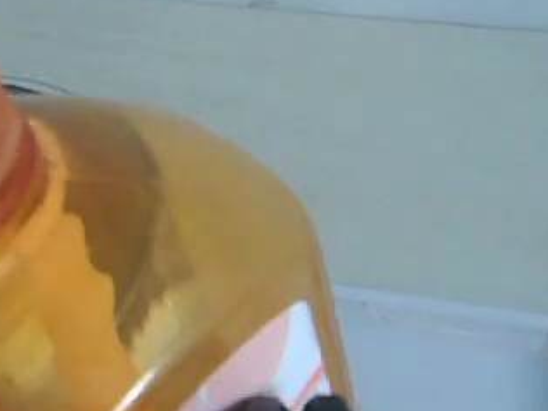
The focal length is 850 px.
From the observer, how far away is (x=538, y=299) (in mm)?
349

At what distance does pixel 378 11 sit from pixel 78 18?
0.676 feet

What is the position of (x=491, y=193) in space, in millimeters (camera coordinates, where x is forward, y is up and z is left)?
(399, 6, -102)

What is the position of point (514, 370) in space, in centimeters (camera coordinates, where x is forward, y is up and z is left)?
(32.5, -6.4, -9.3)

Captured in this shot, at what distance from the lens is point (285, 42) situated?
52.2 centimetres

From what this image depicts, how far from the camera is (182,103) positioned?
49.3 centimetres

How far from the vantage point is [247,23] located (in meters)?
0.546

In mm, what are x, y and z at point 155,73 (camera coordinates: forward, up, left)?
(521, 79, 71)

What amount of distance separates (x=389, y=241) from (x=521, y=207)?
6.3 cm

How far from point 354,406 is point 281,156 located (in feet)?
0.527

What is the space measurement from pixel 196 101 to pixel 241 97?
26 mm

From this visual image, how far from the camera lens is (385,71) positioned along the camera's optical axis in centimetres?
48.3

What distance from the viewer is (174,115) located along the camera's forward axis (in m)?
0.477

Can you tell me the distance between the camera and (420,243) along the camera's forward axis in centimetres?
38.3

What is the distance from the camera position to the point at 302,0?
0.536 meters

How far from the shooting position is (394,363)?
1.105 feet

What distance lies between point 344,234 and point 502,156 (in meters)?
0.090
